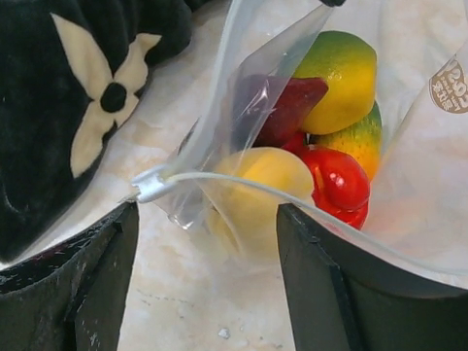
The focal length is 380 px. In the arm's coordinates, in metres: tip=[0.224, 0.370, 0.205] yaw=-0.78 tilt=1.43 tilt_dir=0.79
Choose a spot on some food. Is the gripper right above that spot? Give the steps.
Food: pixel (358, 141)
Where the gripper would land: (212, 312)
Offset right in the image ≈ 0.109 m
Offset up in the image ≈ 0.103 m
Image right, in the arm's axes = (cos(yaw), sin(yaw)) = (cos(-0.78), sin(-0.78)) = (0.711, -0.703)
Image up, in the arm's axes = (-sin(yaw), cos(yaw)) = (0.703, 0.711)
Move = offset right × image right + offset up × image up = 0.109 × (0.711, -0.703) + 0.103 × (0.703, 0.711) = (0.150, -0.003) m
Target = tip + move = (0.224, 0.370) + (0.150, -0.003) = (0.374, 0.367) m
Length of the move = √(0.150² + (-0.003)²) = 0.150 m
Lined up (within 0.02 m)? 0.150 ≥ 0.02, so no
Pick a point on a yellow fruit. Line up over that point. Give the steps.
Yellow fruit: pixel (339, 58)
Where the gripper would land: (212, 312)
Offset right in the image ≈ 0.084 m
Offset up in the image ≈ 0.130 m
Image right, in the arm's axes = (cos(yaw), sin(yaw)) = (cos(-0.78), sin(-0.78)) = (0.711, -0.703)
Image up, in the arm's axes = (-sin(yaw), cos(yaw)) = (0.703, 0.711)
Move = offset right × image right + offset up × image up = 0.084 × (0.711, -0.703) + 0.130 × (0.703, 0.711) = (0.151, 0.033) m
Target = tip + move = (0.224, 0.370) + (0.151, 0.033) = (0.375, 0.403) m
Length of the move = √(0.151² + 0.033²) = 0.155 m
Lined up already (within 0.02 m)? 0.155 ≥ 0.02, so no
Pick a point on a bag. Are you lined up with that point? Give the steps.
Bag: pixel (447, 219)
Where the gripper would land: (212, 312)
Offset right in the image ≈ 0.213 m
Offset up in the image ≈ 0.077 m
Image right, in the arm's axes = (cos(yaw), sin(yaw)) = (cos(-0.78), sin(-0.78)) = (0.711, -0.703)
Image up, in the arm's axes = (-sin(yaw), cos(yaw)) = (0.703, 0.711)
Move = offset right × image right + offset up × image up = 0.213 × (0.711, -0.703) + 0.077 × (0.703, 0.711) = (0.206, -0.095) m
Target = tip + move = (0.224, 0.370) + (0.206, -0.095) = (0.430, 0.275) m
Length of the move = √(0.206² + (-0.095)²) = 0.227 m
Lined up (within 0.02 m)? 0.227 ≥ 0.02, so no
